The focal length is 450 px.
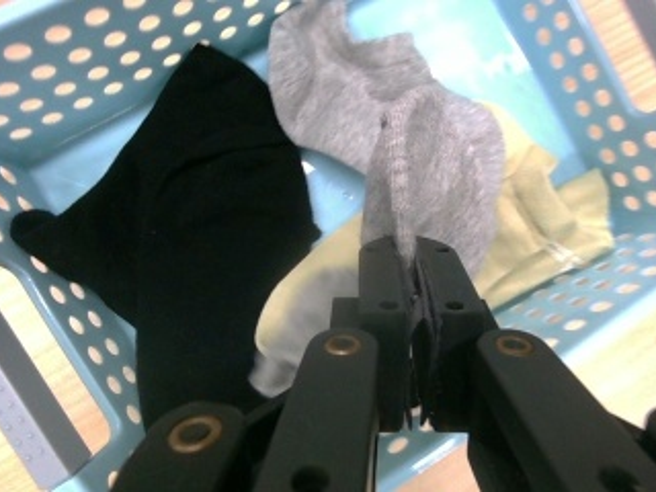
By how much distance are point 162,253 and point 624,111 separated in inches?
9.40

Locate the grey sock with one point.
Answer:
(408, 134)

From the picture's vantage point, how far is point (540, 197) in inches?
8.80

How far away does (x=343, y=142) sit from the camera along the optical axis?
214 mm

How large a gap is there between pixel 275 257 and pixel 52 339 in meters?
0.12

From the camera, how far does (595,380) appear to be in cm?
25.5

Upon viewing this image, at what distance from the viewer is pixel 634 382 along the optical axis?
0.26 m

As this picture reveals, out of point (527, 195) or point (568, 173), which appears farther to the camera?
point (568, 173)

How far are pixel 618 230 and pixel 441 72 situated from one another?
0.446 ft

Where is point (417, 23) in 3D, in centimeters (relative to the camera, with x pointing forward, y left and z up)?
(24.8, -5.1, 12.6)

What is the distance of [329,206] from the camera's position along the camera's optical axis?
0.24 metres

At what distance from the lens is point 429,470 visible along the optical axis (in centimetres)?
24.6

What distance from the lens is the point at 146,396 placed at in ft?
0.69

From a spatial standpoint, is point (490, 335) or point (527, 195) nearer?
point (490, 335)

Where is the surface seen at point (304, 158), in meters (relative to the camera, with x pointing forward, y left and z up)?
(0.240, 0.012, 0.047)

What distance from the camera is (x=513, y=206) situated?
0.763ft

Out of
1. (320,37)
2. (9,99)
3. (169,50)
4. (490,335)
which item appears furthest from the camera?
(320,37)

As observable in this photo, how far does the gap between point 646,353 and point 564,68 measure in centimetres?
17.8
